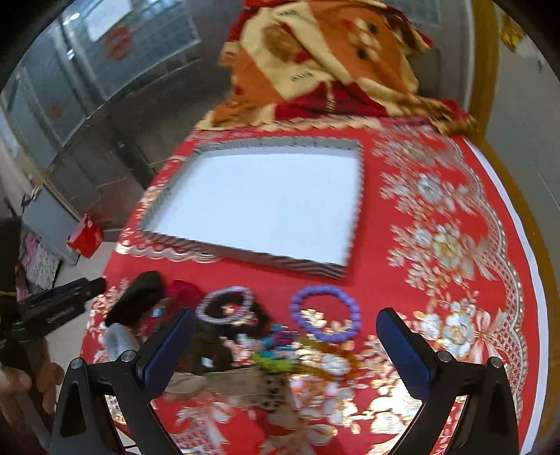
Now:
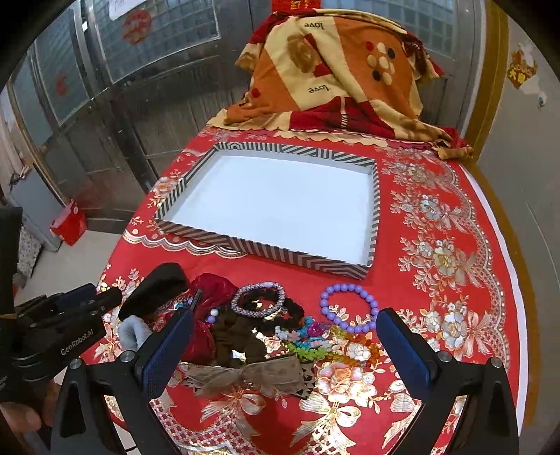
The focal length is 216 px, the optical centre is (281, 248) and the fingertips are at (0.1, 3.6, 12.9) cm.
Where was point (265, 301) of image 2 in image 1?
[235, 306]
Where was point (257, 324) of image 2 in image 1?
[222, 332]
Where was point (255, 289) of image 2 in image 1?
[221, 294]
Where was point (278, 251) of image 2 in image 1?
[249, 253]
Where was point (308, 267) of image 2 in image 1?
[280, 268]
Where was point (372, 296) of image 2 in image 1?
[353, 299]
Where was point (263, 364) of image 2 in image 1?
[228, 373]
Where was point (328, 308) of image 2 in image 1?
[300, 313]
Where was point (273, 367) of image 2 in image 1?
[239, 377]
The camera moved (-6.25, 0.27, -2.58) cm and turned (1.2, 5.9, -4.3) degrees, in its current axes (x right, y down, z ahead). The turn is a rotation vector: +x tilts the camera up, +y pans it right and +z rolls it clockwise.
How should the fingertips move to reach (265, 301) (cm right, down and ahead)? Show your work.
Match in image 1: (235, 306)
Lens distortion: small
Corrected for the turn = (235, 306) rotated by (-1.2, -5.9, 4.3) degrees = (206, 308)
Shift in x = 206 - 265 = -59 px
Pixels from centre = 206 - 281 = -75 px
Depth = (focal length * move right - pixels from centre * move ahead) / shift = (216 * (-6.25) - (-75) * (-2.58)) / (-59) = (-1350 - 193.5) / (-59) = -1543.5 / (-59) = 26.2 cm
Right of the camera = (x - centre x) * depth / focal length = (265 - 281) * 26.2 / 216 = -1.9 cm
Down from the camera = (y - centre y) * depth / focal length = (301 - 248) * 26.2 / 216 = 6.4 cm
Offset = (right, down, depth) - fingertips = (-1.9, 6.4, 26.2) - (0.1, 3.6, 12.9) = (-2.0, 2.8, 13.3) cm
Between the fingers? no
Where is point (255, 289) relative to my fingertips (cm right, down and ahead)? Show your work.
Match in image 1: (221, 294)
Lens distortion: small
Corrected for the turn = (221, 294) rotated by (-1.2, -5.9, 4.3) degrees = (192, 295)
Shift in x = 192 - 255 = -63 px
Pixels from centre = 192 - 281 = -89 px
Depth = (focal length * move right - pixels from centre * move ahead) / shift = (216 * (-6.25) - (-89) * (-2.58)) / (-63) = (-1350 - 229.62) / (-63) = -1579.62 / (-63) = 25.1 cm
Right of the camera = (x - centre x) * depth / focal length = (255 - 281) * 25.1 / 216 = -3.0 cm
Down from the camera = (y - centre y) * depth / focal length = (289 - 248) * 25.1 / 216 = 4.8 cm
Offset = (right, down, depth) - fingertips = (-3.0, 4.8, 25.1) - (0.1, 3.6, 12.9) = (-3.1, 1.2, 12.2) cm
Between the fingers? no
